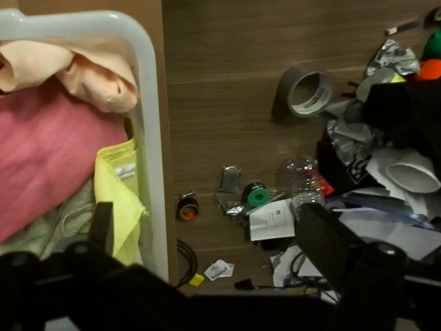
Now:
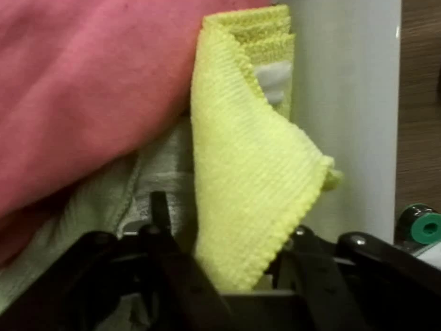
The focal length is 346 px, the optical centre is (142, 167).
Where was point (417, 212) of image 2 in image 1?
[255, 186]
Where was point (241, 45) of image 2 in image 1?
[112, 161]
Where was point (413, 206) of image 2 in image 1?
[254, 182]
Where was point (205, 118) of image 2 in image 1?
[95, 192]
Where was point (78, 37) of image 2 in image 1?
[47, 167]
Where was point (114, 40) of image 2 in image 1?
[60, 167]
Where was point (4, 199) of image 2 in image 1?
[18, 224]
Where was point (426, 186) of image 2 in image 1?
[261, 170]
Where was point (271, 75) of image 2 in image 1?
[127, 168]
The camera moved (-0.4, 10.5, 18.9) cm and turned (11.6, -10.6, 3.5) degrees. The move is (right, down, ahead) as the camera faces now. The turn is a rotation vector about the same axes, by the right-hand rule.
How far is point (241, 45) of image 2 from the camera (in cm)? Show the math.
In image 1: (112, 161)
Lens distortion: small
With the camera's turn undone = (112, 161) rotated by (-11.6, 10.6, -3.5) degrees = (178, 232)
Parallax in y = 232 - 45 = 187 px
Pixels from centre = 232 - 167 = 65 px
Depth = (focal length * move down - pixels from centre * move ahead) / parallax = (346 * 10.5 - 65 * 18.9) / 187 = (3633 - 1228.5) / 187 = 2404.5 / 187 = 12.9 cm
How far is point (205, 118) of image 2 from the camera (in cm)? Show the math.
In image 1: (95, 192)
Lens distortion: small
With the camera's turn undone = (95, 192) rotated by (-11.6, 10.6, -3.5) degrees = (163, 265)
Parallax in y = 265 - 118 = 147 px
Pixels from centre = 265 - 167 = 98 px
Depth = (focal length * move down - pixels from centre * move ahead) / parallax = (346 * 10.5 - 98 * 18.9) / 147 = (3633 - 1852.2) / 147 = 1780.8 / 147 = 12.1 cm
